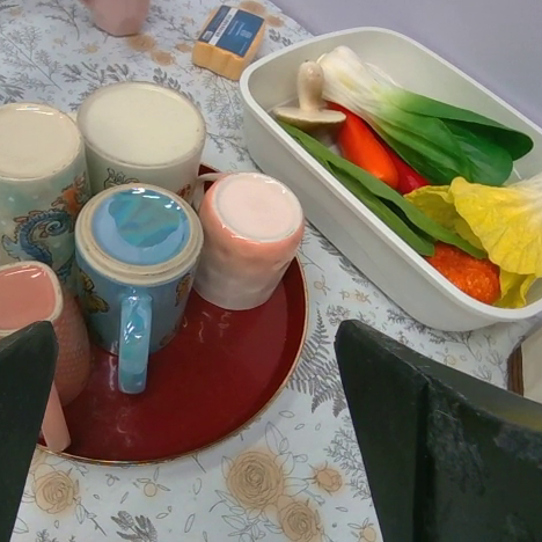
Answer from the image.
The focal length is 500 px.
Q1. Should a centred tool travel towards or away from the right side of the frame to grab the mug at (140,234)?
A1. away from

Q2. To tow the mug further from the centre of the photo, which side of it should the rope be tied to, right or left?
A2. left

